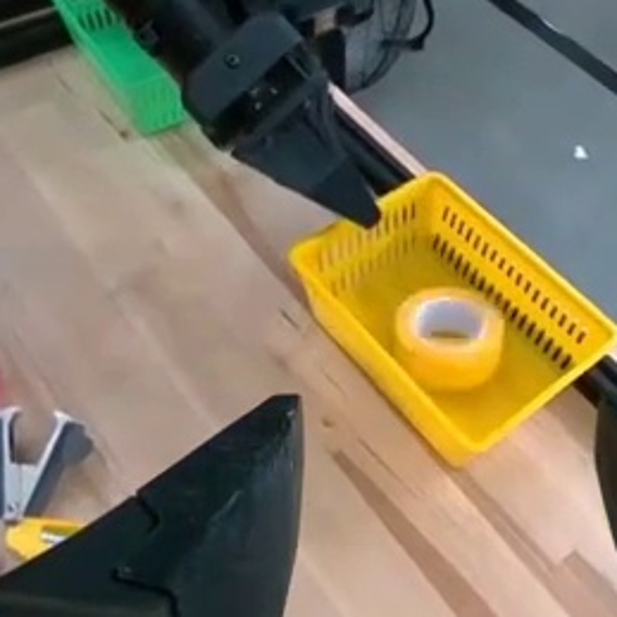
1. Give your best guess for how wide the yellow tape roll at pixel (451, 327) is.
5.8 cm
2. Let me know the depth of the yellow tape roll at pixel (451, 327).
44.7 cm
